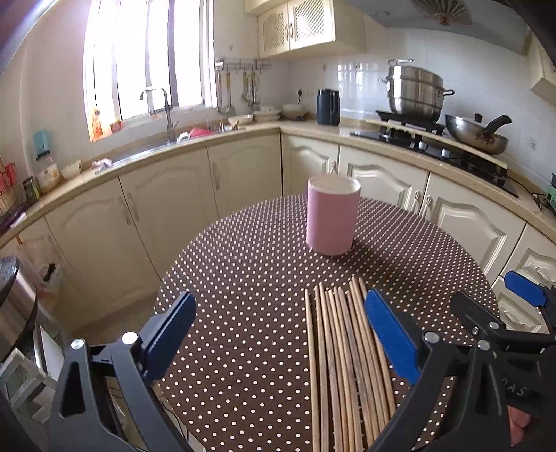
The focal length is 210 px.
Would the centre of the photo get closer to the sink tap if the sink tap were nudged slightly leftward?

No

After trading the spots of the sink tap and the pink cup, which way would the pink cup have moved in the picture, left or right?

Left

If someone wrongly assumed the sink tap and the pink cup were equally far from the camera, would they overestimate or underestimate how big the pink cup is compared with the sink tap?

Overestimate

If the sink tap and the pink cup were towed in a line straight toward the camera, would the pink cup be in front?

Yes

